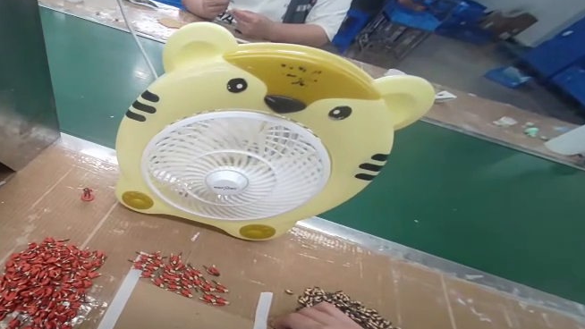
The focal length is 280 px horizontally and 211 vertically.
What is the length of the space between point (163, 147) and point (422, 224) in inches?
46.98

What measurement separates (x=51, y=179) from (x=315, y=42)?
1143mm

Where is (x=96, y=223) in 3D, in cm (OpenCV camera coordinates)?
(-24.0, 9.8, 29.8)

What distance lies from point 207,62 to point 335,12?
113.7 centimetres

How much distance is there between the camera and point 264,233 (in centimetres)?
37.6

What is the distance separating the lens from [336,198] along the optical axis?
1.109 ft

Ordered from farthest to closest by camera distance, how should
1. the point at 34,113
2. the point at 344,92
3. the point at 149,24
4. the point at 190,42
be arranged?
the point at 149,24
the point at 34,113
the point at 344,92
the point at 190,42

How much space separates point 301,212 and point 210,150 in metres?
0.151

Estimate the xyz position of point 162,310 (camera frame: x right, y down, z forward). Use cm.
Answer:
(-12.9, 21.3, 26.4)

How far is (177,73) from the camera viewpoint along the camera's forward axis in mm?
215

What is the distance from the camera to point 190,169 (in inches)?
10.74

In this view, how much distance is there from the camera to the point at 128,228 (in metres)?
0.318

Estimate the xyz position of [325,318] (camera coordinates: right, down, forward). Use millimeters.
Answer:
(36, 206, 302)

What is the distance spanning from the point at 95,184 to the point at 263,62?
0.997 feet

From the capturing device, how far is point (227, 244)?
0.385m

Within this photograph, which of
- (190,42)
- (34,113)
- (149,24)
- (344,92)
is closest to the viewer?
(190,42)

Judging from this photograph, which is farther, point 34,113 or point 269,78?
point 34,113

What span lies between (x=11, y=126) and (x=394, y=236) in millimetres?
1302

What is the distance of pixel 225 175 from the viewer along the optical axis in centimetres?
27.3

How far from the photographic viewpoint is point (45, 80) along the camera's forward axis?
0.284 m

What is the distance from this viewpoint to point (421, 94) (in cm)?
27.2

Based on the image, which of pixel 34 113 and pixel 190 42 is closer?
pixel 190 42
